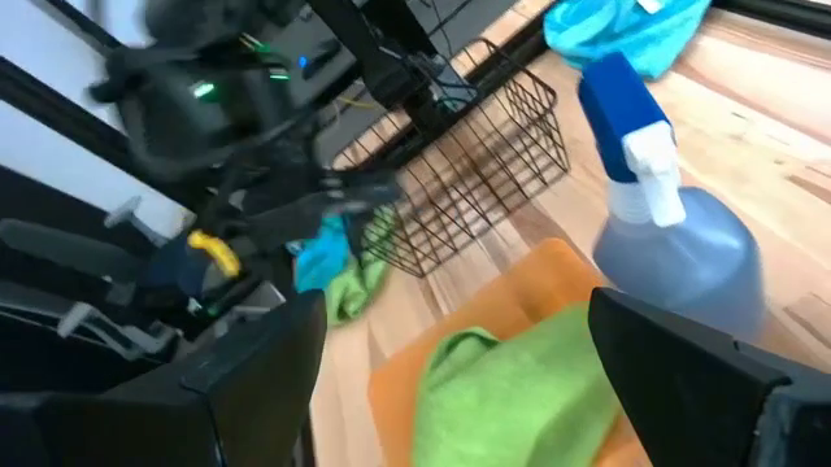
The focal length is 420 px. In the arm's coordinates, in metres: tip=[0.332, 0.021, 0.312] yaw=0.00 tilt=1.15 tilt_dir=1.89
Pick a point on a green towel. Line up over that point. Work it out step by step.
Green towel: at (517, 401)
Spot straight below the gripper: below the picture
Gap right in the picture ~ -0.084 m
Gap up in the picture ~ 0.054 m
Picture right, in the arm's axes = (cos(yaw), sin(yaw)) = (cos(0.00), sin(0.00)) = (1.000, 0.000)
Picture up, in the arm's axes = (-sin(yaw), cos(yaw)) = (0.000, 1.000)
Move = gap right * picture right + gap up * picture up = -0.084 * (1.000, 0.000) + 0.054 * (0.000, 1.000) = (-0.084, 0.054) m
Goal = tip + move = (0.332, 0.021) + (-0.084, 0.054) = (0.248, 0.075) m
Length of the move = sqrt((-0.084)**2 + 0.054**2) = 0.100 m
Already lined up (within 0.02 m)? 0.100 >= 0.02, so no
